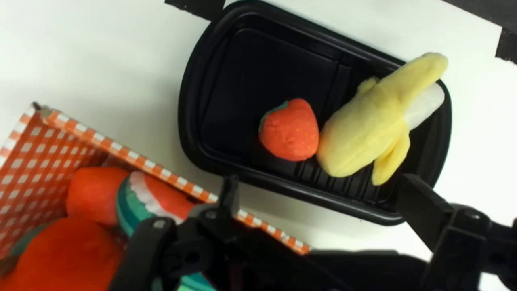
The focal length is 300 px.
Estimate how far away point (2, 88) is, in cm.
24.7
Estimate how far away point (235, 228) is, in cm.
10.2
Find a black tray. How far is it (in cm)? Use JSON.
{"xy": [242, 72], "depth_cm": 27.7}
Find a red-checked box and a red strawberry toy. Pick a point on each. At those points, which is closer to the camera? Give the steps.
Red-checked box: at (34, 161), depth ~ 18.2 cm
Red strawberry toy: at (291, 131), depth ~ 23.9 cm
Compare the depths: 18.2 < 23.9
Closer to the camera: red-checked box
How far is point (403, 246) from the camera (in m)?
0.318
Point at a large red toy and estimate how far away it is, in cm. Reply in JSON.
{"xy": [67, 257], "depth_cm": 15.9}
